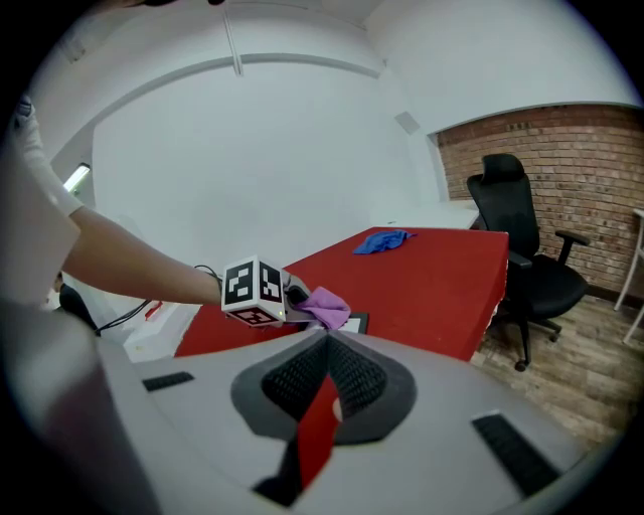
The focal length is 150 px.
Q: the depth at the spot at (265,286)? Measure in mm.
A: It's 190 mm away.
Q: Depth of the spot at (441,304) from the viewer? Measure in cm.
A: Estimated at 26.9 cm.
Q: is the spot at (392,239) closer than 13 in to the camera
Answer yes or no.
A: No
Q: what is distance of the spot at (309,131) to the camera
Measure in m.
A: 0.780 m.
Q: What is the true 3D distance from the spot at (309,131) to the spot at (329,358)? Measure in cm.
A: Looks like 108.3 cm.
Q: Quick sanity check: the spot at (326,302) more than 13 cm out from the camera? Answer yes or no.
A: Yes
